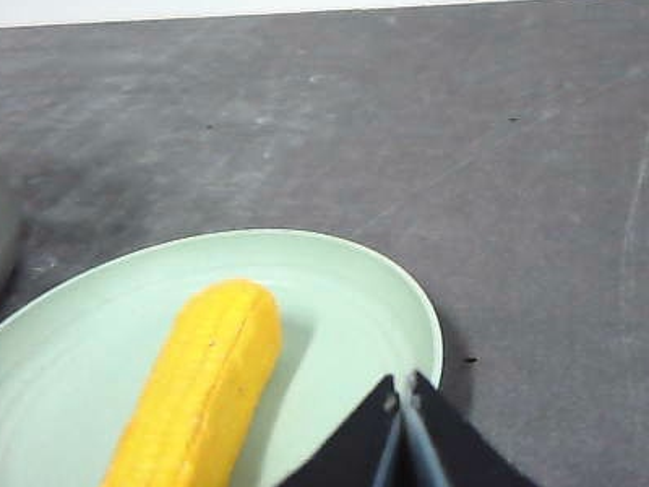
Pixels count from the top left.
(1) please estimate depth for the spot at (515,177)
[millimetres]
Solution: 431
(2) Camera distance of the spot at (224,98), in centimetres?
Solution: 61.6
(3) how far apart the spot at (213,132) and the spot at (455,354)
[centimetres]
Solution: 31.2
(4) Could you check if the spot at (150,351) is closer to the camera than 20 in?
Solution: Yes.
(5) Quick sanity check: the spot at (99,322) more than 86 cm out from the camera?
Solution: No.
